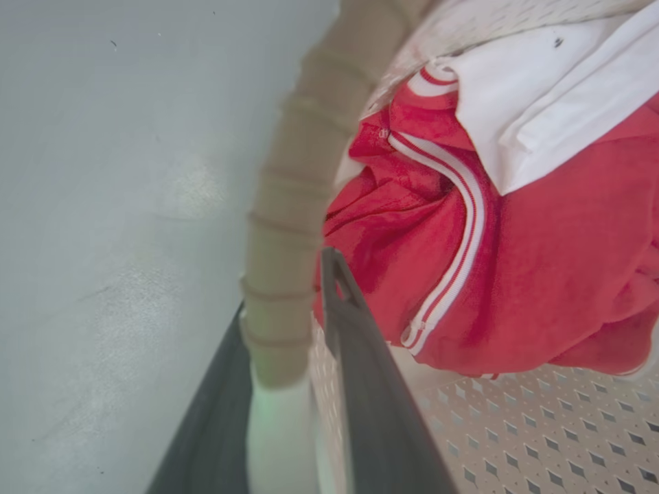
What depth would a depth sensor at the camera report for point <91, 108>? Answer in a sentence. It's about 7.2 inches away.
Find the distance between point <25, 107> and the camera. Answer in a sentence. That's 6.8 inches.
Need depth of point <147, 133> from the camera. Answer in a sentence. The camera is 7.6 inches from point <147, 133>.
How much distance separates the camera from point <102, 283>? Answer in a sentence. It's roughly 8.1 inches from the lens.
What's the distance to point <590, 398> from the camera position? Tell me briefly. 8.2 inches from the camera.
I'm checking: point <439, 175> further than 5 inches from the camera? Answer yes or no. yes
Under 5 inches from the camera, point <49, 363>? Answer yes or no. no
